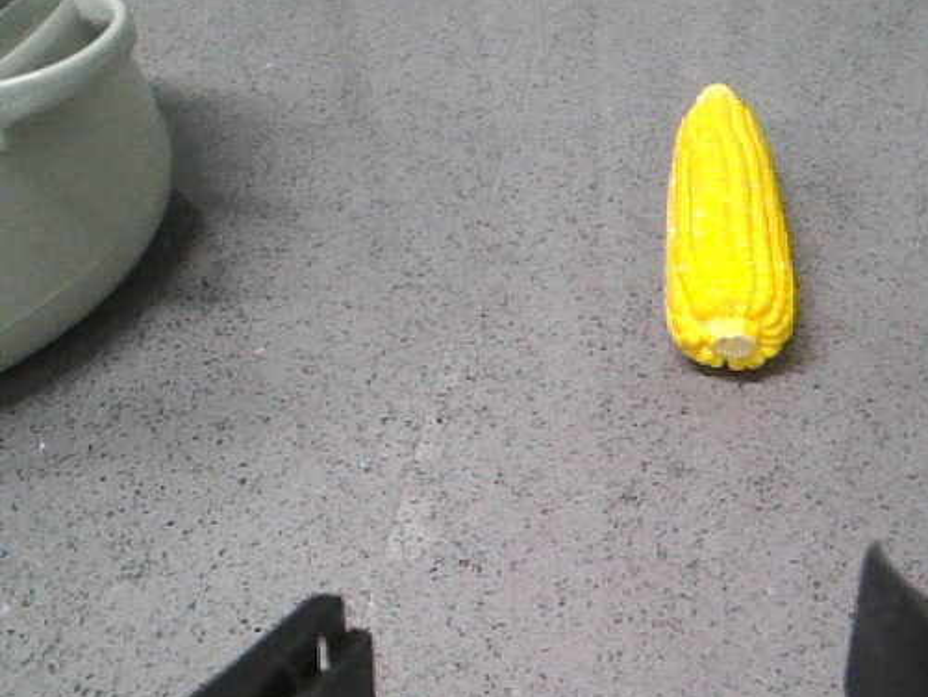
If the yellow corn were pushed directly toward the centre of the photo, which way would it move in the image, left or right?
=> left
If the yellow corn were pushed to the left in the image, would it end up nearer the photo's centre?
=> yes
